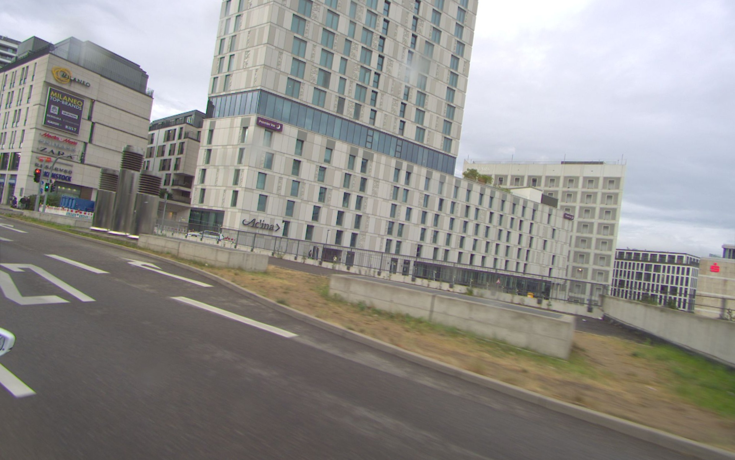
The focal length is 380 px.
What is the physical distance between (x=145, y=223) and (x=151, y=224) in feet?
0.87

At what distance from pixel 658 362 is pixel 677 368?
0.54 m

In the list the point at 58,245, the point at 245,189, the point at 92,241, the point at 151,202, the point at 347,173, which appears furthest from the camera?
the point at 347,173

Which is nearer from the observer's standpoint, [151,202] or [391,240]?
[151,202]

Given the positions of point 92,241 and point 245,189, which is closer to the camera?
point 92,241

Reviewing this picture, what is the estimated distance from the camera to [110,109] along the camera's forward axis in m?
60.2

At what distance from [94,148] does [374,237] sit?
45.8 metres

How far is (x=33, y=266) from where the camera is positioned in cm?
836

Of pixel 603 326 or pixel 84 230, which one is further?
pixel 84 230

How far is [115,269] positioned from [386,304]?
22.5 ft

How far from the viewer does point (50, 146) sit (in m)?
54.3

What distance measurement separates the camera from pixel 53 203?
49056 mm

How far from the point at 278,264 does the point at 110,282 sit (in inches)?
484

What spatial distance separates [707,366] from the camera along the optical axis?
785 centimetres

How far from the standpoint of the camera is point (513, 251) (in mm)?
79326

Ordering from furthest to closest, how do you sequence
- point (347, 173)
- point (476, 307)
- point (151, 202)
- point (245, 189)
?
1. point (347, 173)
2. point (245, 189)
3. point (151, 202)
4. point (476, 307)

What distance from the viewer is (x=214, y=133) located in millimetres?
56201

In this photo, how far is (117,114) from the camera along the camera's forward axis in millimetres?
61071

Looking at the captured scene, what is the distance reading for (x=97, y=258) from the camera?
1112 centimetres

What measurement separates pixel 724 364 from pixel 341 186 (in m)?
53.3

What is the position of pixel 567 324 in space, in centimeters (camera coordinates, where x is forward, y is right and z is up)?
(709, 373, -152)

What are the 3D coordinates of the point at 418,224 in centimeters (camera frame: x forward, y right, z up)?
(6644, 878, 273)

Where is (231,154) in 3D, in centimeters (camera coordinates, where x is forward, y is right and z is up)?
(5359, -1962, 1174)
